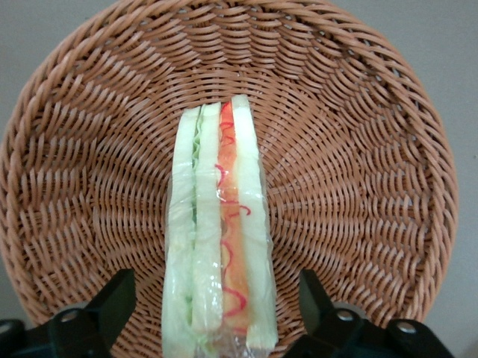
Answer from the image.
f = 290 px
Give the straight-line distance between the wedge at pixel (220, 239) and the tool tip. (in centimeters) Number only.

4.3

